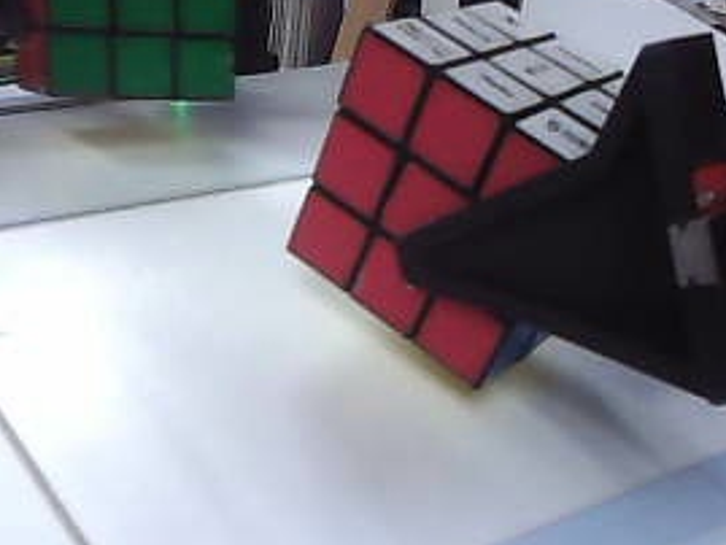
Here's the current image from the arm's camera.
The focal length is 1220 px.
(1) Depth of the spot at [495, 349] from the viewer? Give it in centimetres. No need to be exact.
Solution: 27
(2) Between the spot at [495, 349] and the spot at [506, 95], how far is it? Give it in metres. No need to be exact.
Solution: 0.05
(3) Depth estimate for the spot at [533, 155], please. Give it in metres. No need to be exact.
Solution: 0.25
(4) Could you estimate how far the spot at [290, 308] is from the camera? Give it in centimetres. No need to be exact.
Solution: 30
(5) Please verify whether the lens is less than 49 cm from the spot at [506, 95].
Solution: yes
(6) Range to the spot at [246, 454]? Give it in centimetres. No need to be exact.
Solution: 25
